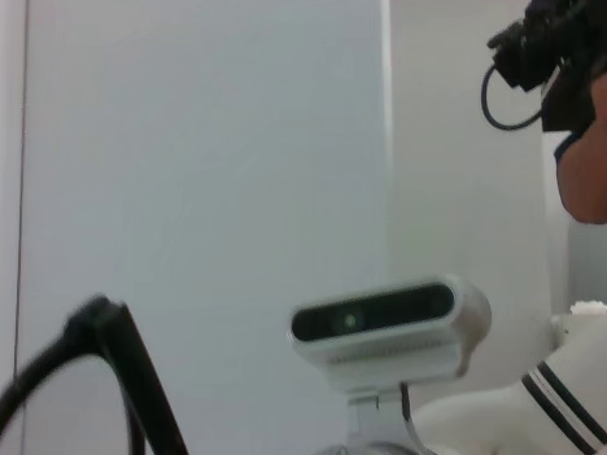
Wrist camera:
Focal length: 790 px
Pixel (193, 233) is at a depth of 79.4 centimetres.
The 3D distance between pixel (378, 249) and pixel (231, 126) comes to 19.5 centimetres.
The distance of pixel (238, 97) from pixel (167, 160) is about 9.6 centimetres.
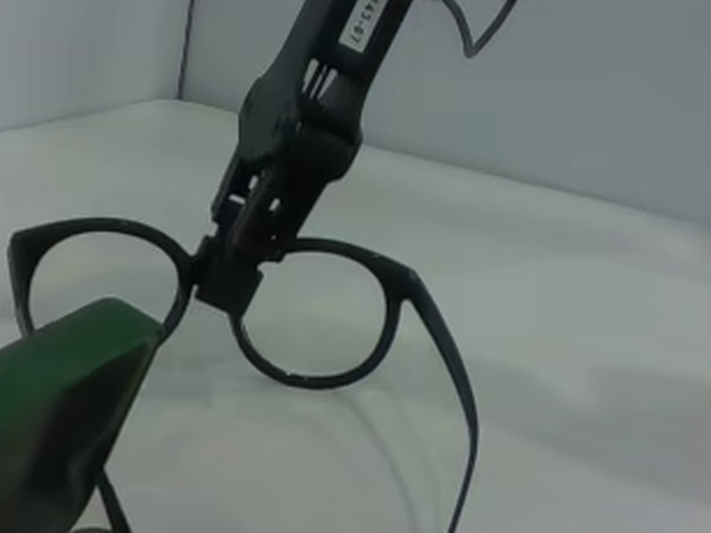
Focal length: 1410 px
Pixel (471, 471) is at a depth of 46.5 centimetres.
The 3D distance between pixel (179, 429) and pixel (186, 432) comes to 0.3 centimetres.
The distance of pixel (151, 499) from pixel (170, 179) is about 37.4 centimetres.
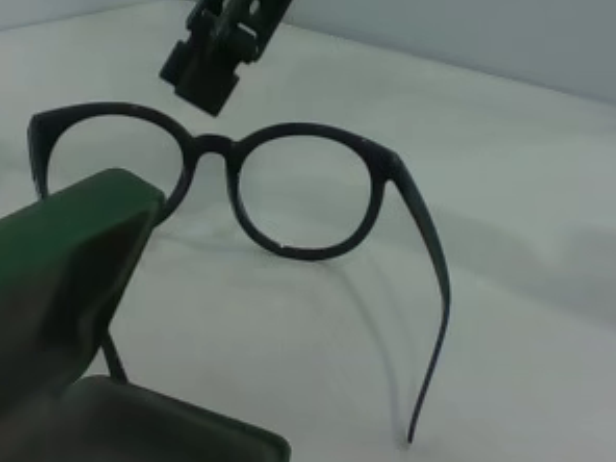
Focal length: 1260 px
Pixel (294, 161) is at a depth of 63.4 centimetres.
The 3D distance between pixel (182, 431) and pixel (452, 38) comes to 60.3 centimetres.
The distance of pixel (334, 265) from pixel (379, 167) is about 4.7 centimetres.
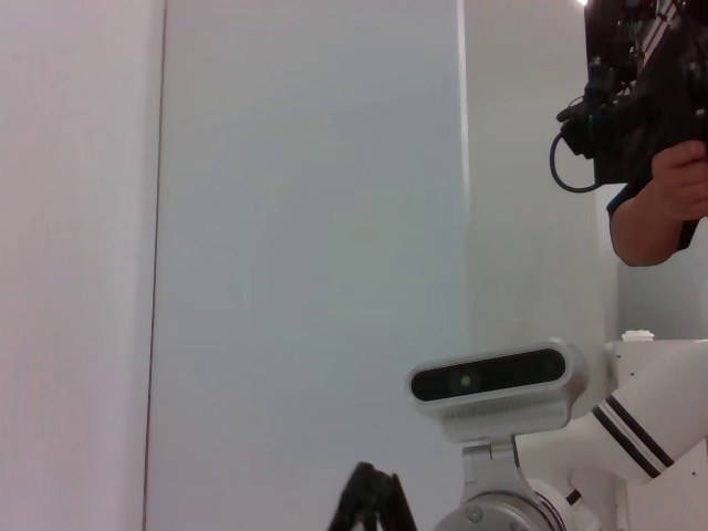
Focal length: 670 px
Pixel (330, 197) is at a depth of 80.7 centimetres.
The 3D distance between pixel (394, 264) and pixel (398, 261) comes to 0.6 centimetres.
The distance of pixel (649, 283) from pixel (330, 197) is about 278.7 centimetres.
